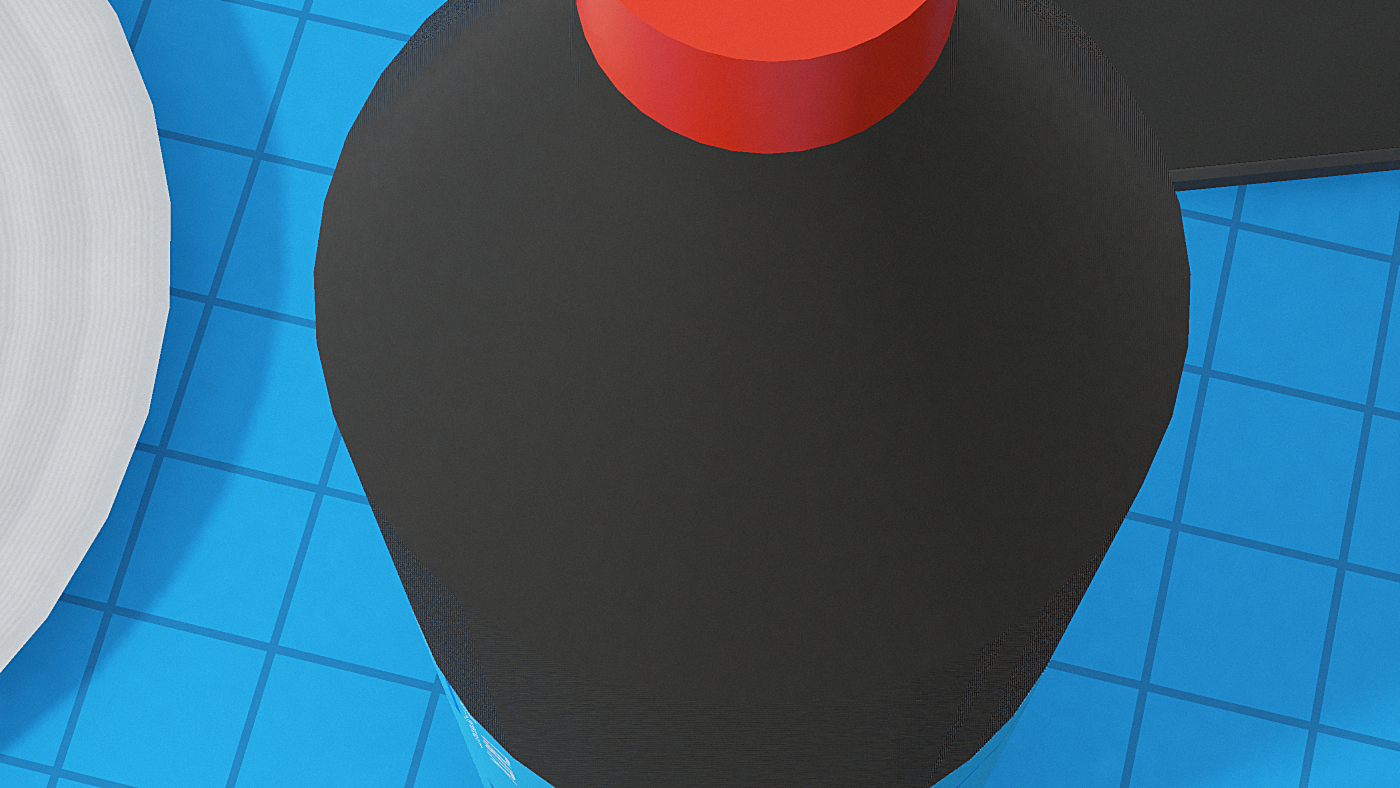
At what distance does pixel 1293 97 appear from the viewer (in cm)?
52.2

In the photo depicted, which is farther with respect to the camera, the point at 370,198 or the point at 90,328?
the point at 90,328

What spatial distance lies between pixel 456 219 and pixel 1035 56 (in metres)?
0.05

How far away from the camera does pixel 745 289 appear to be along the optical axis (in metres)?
0.22

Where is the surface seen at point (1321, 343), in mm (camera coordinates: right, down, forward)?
(119, -10, 514)

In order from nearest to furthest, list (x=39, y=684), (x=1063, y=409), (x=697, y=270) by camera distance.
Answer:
(x=697, y=270) < (x=1063, y=409) < (x=39, y=684)

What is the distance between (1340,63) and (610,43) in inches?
13.85

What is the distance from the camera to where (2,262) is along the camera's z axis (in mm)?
510

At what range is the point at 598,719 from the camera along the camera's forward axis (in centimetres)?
27.5

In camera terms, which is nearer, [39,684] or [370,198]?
[370,198]

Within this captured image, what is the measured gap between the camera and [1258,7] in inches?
20.81

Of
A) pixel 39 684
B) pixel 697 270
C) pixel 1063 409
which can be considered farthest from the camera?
pixel 39 684

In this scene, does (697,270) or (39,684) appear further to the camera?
(39,684)

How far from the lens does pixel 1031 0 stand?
25.7cm

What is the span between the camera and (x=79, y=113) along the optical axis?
51.1 cm

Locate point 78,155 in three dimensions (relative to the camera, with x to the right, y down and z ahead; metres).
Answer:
(-0.118, -0.045, 0.509)

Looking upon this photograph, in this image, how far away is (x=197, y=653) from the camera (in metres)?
0.49

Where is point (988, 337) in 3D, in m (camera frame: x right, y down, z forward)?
(0.025, -0.005, 0.234)

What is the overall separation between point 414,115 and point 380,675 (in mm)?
255

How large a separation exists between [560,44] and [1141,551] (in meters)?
0.30

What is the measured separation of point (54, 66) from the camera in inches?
20.25

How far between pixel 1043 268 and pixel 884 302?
2.0 cm

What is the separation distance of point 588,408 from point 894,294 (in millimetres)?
29
